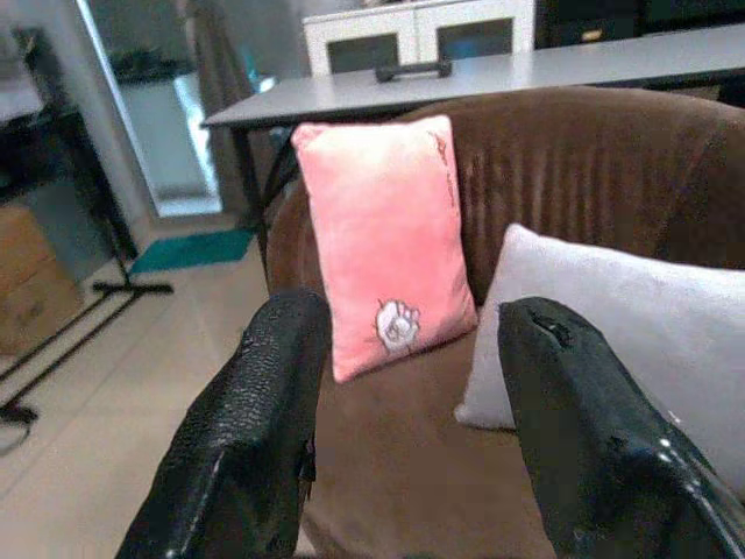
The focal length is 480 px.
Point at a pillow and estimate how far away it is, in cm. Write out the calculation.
Position in the image: (381, 183)
Opposite edges: (370, 126), (410, 353)
Apparent size = √((410 − 370)² + (353 − 126)²) = 230 px
True size ≈ 35.4 cm
Depth = focal length × true size ÷ apparent size = 480 × 35.4 ÷ 230 = 73.9 cm
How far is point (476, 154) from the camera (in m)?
0.836
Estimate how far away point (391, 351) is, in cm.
72.8
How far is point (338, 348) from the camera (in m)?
0.729
